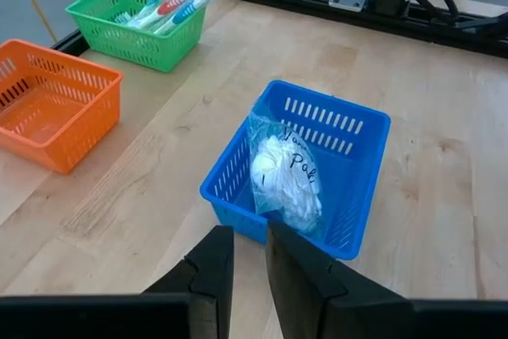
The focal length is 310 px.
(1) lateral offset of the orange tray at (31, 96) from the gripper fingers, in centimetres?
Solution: Left by 23.0 centimetres.
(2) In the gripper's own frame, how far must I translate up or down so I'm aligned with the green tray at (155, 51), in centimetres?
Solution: Up by 6.9 centimetres.
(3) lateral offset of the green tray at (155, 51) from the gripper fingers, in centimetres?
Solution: Left by 8.7 centimetres.
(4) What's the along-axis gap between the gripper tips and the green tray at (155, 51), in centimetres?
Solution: 30.3 centimetres.
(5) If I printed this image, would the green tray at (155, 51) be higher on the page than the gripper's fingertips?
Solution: Yes.
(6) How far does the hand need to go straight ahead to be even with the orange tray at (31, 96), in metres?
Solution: 0.273 metres.
